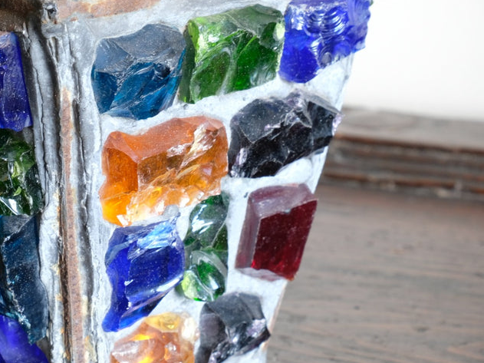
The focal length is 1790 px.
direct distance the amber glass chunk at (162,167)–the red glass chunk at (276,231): 6.2 cm.
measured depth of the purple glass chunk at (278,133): 58.1 cm.
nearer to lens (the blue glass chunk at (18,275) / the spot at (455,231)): The blue glass chunk at (18,275).
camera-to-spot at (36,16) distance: 51.7 cm.
